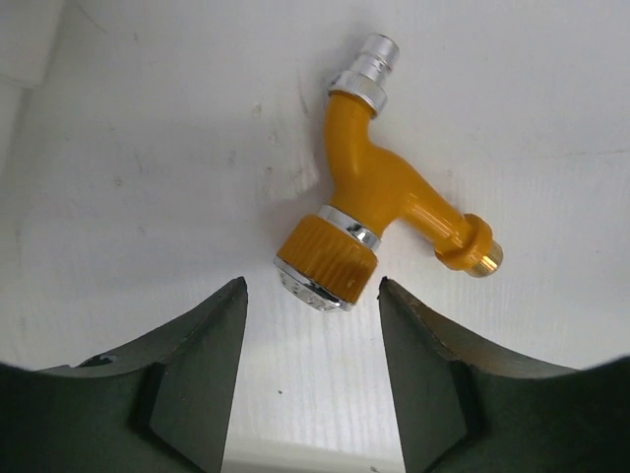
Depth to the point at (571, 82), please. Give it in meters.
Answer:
~0.188 m
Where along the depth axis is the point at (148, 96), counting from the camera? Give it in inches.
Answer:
~5.8 in
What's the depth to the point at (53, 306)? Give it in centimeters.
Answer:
~16.0 cm
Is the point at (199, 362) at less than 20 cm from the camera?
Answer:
yes
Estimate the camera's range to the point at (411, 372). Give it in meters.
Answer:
~0.102 m
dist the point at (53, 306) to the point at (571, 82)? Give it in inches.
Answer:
~10.2 in
